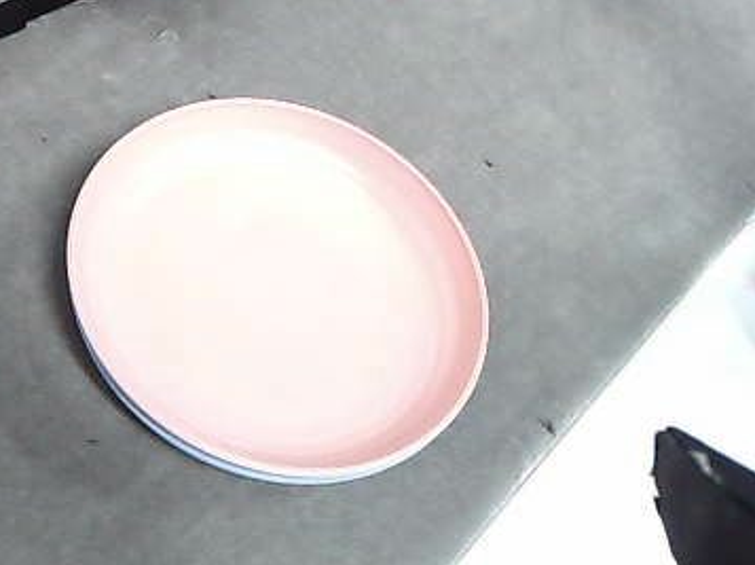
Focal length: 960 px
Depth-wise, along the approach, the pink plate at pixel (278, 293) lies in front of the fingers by 12.7 inches.
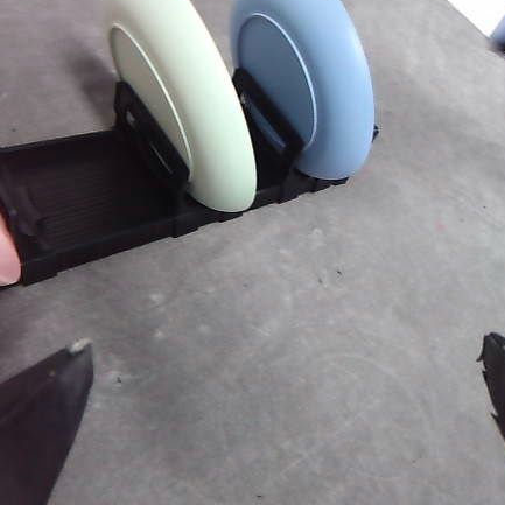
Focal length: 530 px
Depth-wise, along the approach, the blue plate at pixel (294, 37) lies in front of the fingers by 12.3 inches.
